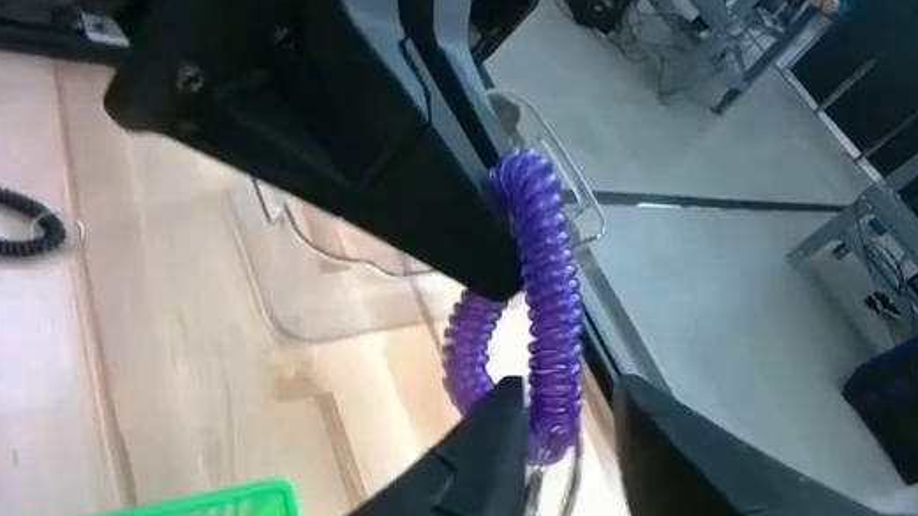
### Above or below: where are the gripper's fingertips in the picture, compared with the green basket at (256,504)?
Above

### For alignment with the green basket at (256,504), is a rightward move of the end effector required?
No

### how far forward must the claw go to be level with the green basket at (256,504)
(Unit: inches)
5.1

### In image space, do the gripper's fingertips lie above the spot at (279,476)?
Yes

